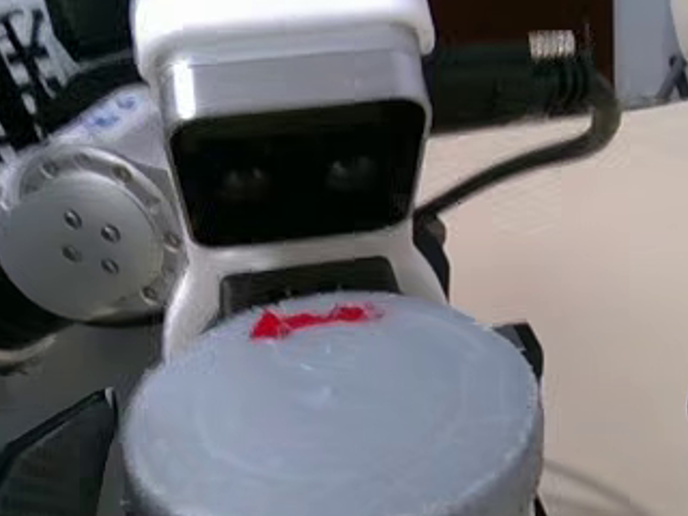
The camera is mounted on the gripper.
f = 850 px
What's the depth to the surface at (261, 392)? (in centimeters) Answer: 9.6
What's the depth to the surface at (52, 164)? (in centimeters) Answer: 25.3
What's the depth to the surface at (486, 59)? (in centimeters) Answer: 15.9
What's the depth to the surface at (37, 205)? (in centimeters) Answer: 25.6
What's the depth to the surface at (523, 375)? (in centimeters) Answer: 9.5
